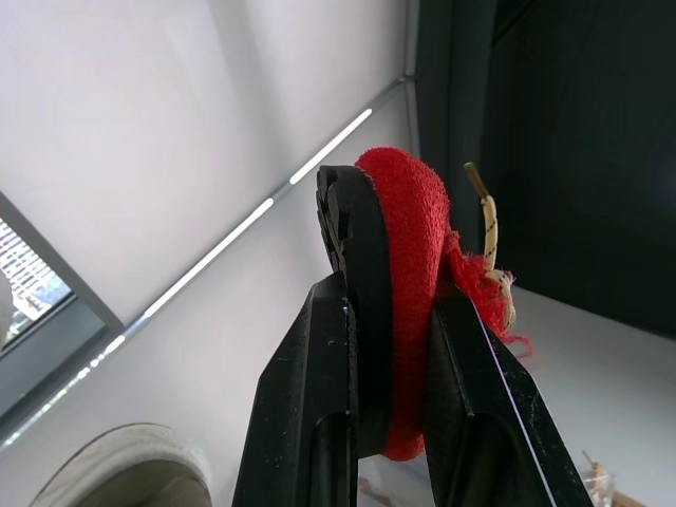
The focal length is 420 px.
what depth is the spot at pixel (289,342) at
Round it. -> Roughly 0.07 metres.
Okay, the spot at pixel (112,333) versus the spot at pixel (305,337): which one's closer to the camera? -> The spot at pixel (305,337), I think.
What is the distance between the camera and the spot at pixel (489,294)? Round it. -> Roughly 0.10 metres.
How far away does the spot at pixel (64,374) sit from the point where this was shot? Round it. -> Roughly 0.88 metres.
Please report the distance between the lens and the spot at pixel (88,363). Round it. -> About 0.97 metres from the camera.
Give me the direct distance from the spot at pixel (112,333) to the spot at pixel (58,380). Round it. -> About 0.17 metres, straight-line.
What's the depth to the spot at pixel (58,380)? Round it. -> Roughly 0.87 metres.
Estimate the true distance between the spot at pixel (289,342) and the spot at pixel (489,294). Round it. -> Roughly 0.05 metres.
